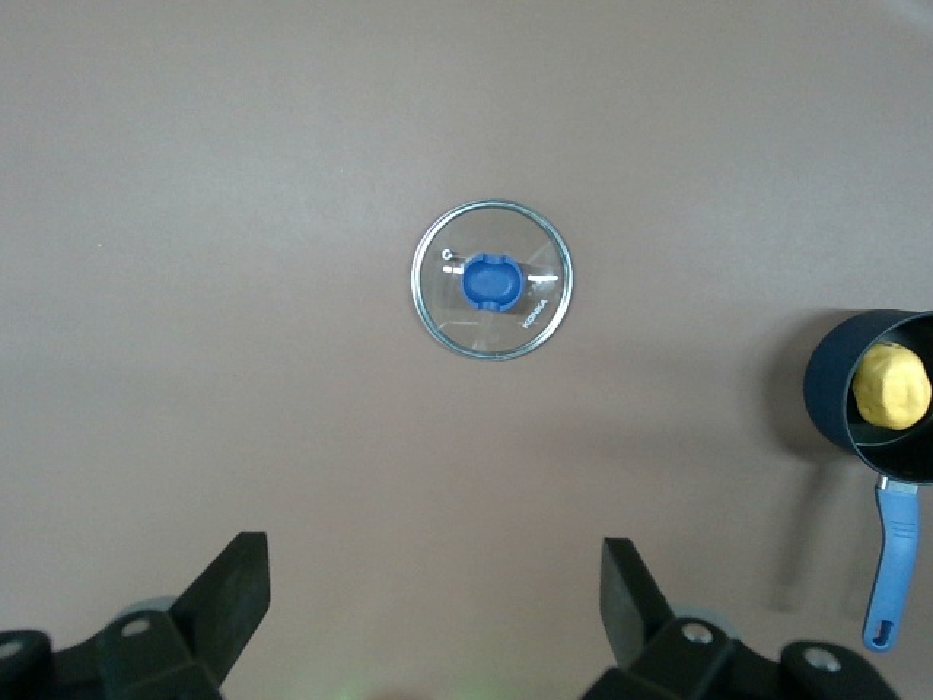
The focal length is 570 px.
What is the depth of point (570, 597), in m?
0.67
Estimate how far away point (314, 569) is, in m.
0.68
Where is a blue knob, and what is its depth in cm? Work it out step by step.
Position in the image: (493, 280)
Edges: (463, 278), (522, 286)
Size in pixels = √((522 - 463)² + (286 - 278)²) = 60 px
Actual size ≈ 5.9 cm
Depth = focal length × actual size / size in pixels = 570 × 5.9 / 60 = 56.0 cm
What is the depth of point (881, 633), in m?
0.58
